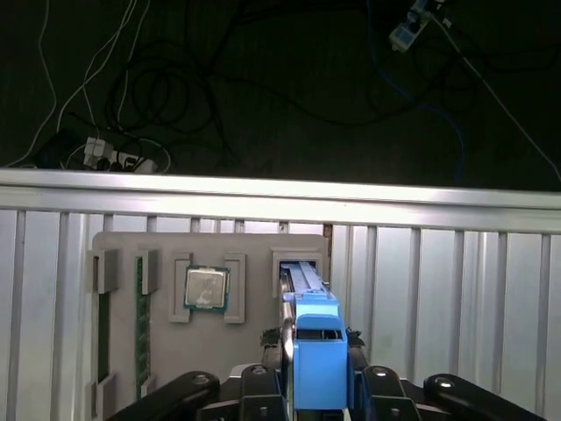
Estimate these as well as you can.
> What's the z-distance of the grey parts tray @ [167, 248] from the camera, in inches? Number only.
11.8
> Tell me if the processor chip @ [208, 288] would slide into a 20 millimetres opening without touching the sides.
No.
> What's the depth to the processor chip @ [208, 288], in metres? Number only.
0.290
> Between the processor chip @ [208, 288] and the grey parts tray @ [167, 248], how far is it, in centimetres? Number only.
5.0
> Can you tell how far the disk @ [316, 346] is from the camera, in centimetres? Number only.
13.3
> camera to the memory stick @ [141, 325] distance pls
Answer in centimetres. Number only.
28.4
